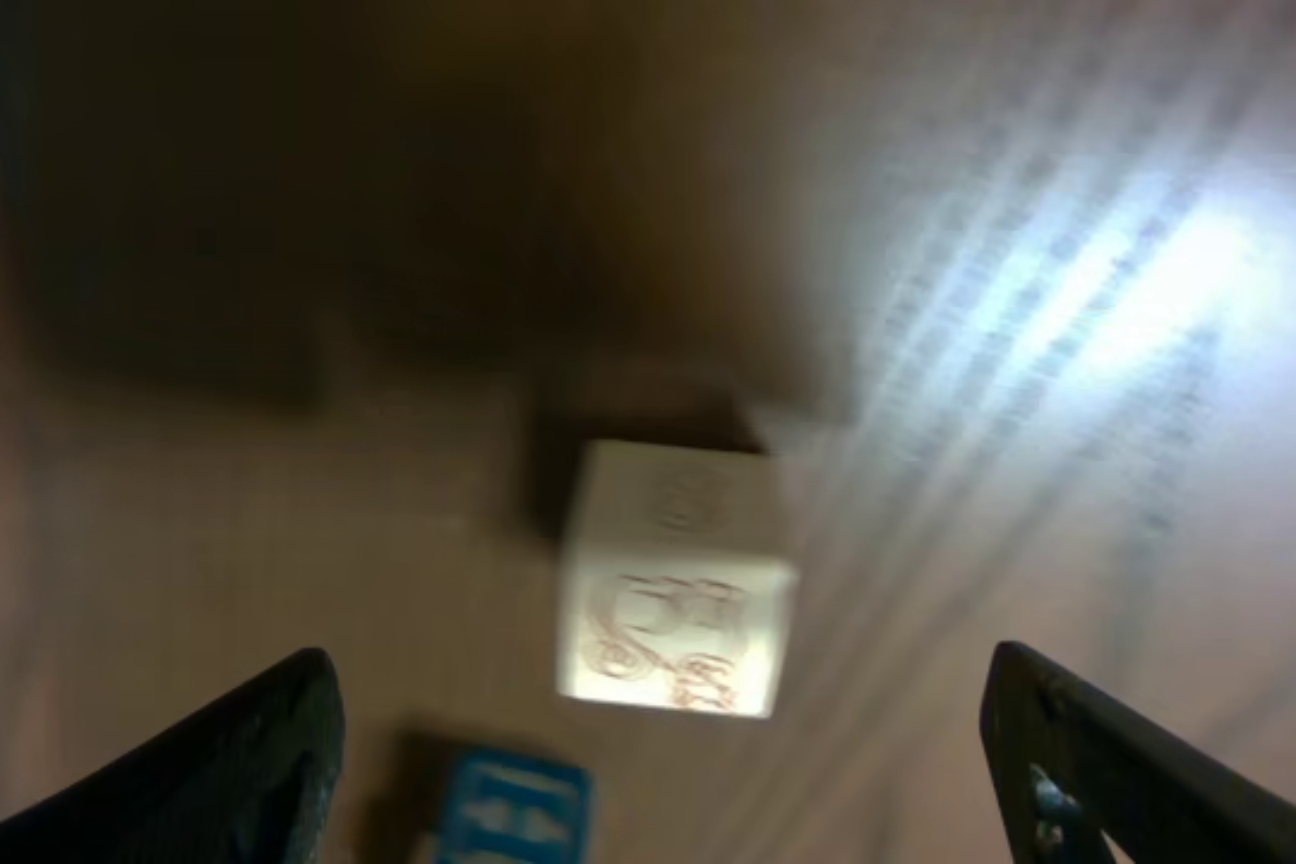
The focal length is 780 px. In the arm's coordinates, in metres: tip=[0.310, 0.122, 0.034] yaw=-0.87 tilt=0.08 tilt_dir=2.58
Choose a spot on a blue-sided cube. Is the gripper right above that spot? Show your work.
Blue-sided cube: at (519, 800)
Where the gripper would land: (656, 624)
Gap right in the image ≈ -0.029 m
Gap up in the image ≈ -0.065 m
Image right, in the arm's axes = (cos(yaw), sin(yaw)) = (cos(-0.87), sin(-0.87)) = (0.645, -0.764)
Image up, in the arm's axes = (-sin(yaw), cos(yaw)) = (0.764, 0.645)
Move = gap right · image right + gap up · image up = -0.029 · (0.645, -0.764) + (-0.065) · (0.764, 0.645) = (-0.068, -0.020) m
New position = tip + move = (0.310, 0.122) + (-0.068, -0.020) = (0.242, 0.102) m
Distance to move = √((-0.068)² + (-0.020)²) = 0.071 m
Lined up (within 0.02 m)? 0.071 ≥ 0.02, so no
